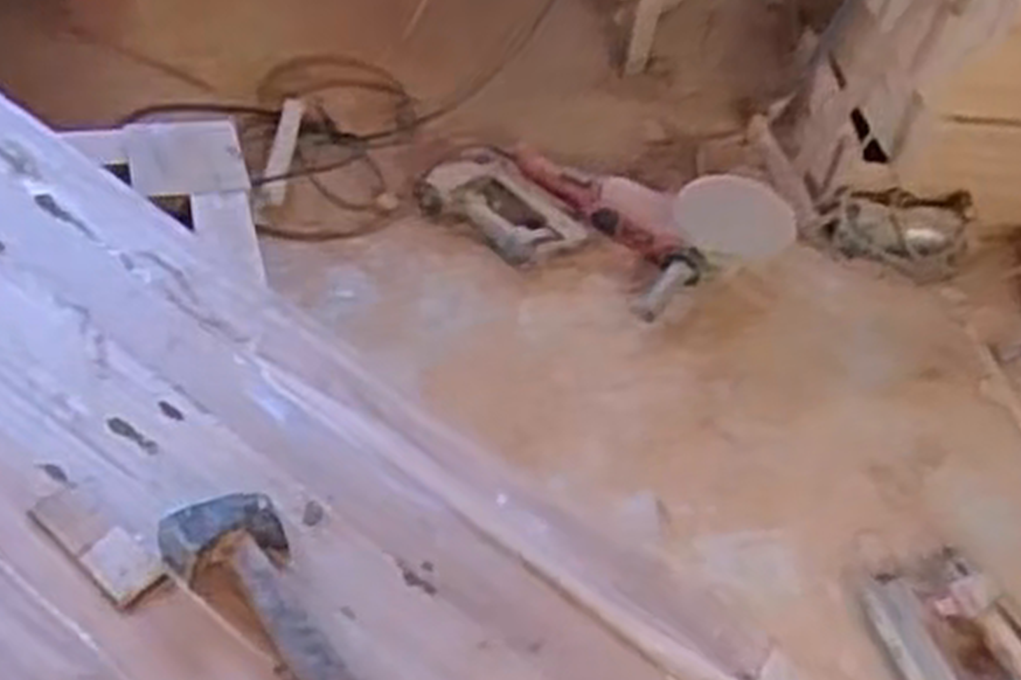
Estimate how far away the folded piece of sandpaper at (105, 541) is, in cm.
97.9
